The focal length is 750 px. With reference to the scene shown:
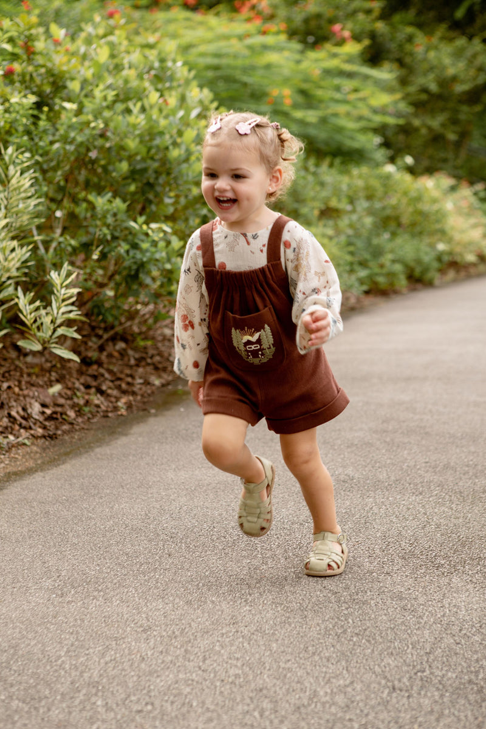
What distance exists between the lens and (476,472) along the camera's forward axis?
3.80 metres

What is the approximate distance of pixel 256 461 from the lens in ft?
9.07

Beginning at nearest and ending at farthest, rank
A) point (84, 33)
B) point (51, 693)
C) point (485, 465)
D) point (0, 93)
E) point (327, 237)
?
point (51, 693), point (485, 465), point (0, 93), point (84, 33), point (327, 237)

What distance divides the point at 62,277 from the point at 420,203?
30.9 ft

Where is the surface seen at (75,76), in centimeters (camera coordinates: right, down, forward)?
(-114, -196, 507)

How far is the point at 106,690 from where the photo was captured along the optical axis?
2043 mm

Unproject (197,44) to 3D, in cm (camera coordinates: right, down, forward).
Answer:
(-65, -458, 1065)

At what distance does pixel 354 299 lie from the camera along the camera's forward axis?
402 inches

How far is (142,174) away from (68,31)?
3380 millimetres

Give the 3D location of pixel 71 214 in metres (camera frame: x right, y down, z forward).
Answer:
(-1.23, -1.07, 5.34)

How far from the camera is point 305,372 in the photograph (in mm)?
2654

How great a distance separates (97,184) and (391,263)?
659 centimetres

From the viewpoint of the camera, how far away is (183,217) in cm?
566

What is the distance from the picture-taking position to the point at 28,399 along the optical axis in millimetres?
4492

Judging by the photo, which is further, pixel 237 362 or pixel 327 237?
pixel 327 237

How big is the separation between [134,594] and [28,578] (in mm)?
432

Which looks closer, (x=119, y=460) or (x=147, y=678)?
(x=147, y=678)

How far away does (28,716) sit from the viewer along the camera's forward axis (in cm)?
195

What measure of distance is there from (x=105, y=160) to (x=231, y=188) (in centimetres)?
296

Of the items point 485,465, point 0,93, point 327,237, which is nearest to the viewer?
point 485,465

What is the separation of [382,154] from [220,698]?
13.0 m

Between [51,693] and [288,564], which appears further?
[288,564]

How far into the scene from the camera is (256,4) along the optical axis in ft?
44.8
